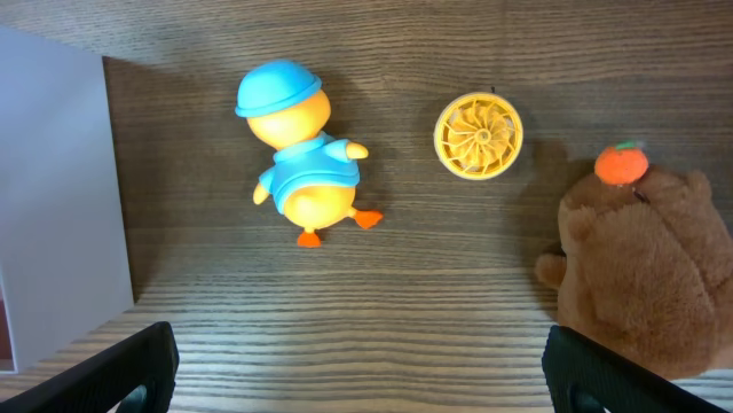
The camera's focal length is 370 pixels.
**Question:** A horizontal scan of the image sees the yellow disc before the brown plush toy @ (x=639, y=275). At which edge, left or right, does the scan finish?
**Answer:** Right.

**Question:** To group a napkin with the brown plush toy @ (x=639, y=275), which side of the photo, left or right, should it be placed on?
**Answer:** Right.

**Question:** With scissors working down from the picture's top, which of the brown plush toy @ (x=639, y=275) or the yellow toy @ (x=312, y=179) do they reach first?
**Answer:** The yellow toy.

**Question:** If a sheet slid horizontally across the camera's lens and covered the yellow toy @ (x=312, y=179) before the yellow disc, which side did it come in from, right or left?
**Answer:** Left.

